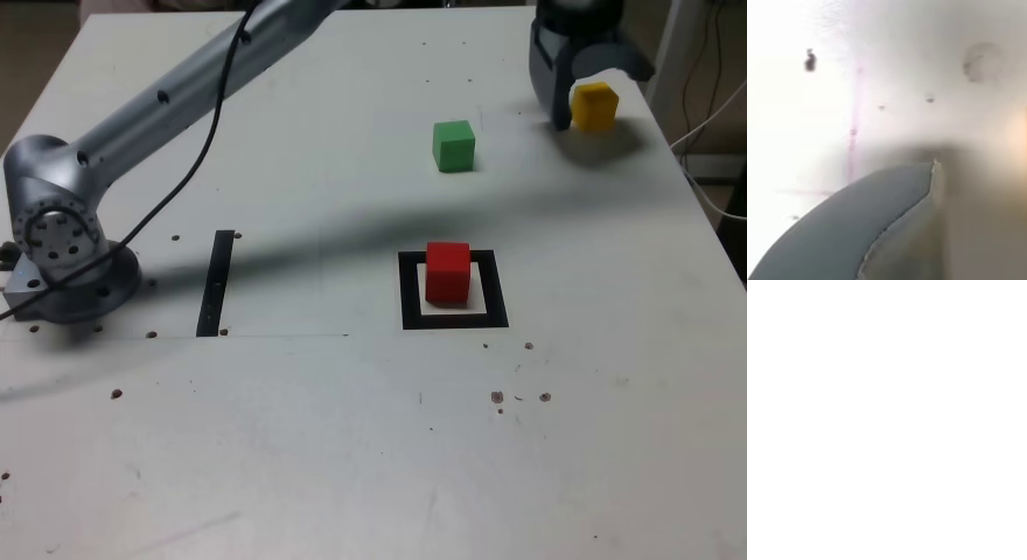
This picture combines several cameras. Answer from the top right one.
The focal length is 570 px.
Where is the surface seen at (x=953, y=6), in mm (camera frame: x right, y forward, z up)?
(18, 151, 34)

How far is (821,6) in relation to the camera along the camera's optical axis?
150 mm

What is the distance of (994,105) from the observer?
0.16 metres

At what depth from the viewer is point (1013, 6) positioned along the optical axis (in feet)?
0.50

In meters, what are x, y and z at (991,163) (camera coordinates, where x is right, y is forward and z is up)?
(0.031, 0.164, -0.007)

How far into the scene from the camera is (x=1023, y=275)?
0.578 ft

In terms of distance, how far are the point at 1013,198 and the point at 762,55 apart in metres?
0.08

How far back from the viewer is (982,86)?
0.517 ft

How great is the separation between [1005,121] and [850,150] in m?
0.04

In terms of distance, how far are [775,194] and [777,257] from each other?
0.07 m

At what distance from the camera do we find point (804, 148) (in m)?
0.16

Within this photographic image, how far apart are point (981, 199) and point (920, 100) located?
35mm

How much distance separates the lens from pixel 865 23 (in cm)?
15.2

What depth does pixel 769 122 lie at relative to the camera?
0.16m

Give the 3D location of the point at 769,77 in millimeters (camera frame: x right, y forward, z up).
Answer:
(-30, 155, 16)

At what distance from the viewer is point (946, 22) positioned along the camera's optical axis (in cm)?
15.2
